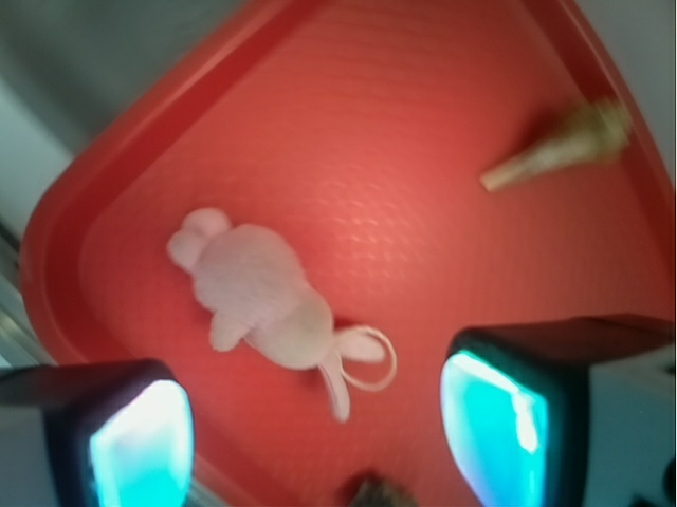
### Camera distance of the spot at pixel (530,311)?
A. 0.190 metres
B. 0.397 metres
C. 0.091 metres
A.

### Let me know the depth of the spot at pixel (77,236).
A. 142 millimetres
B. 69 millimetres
A.

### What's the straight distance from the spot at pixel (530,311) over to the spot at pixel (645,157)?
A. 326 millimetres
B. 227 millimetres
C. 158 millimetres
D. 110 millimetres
D.

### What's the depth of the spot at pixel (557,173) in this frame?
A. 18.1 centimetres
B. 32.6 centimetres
A.

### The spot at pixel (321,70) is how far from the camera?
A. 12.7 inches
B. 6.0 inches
B.

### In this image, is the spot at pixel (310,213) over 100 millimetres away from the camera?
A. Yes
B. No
A.

